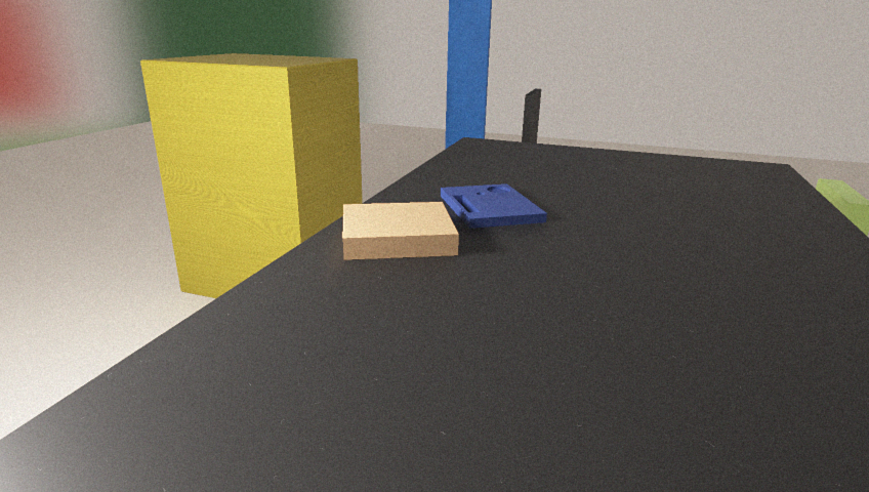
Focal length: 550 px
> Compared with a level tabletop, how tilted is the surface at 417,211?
0 deg
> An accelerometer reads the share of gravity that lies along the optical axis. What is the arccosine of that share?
68 deg
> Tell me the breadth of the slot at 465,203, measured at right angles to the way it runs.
0.8 inches
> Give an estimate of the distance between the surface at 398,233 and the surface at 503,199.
11.5 inches
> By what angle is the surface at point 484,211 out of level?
0 deg
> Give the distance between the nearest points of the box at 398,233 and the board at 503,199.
1.4 inches
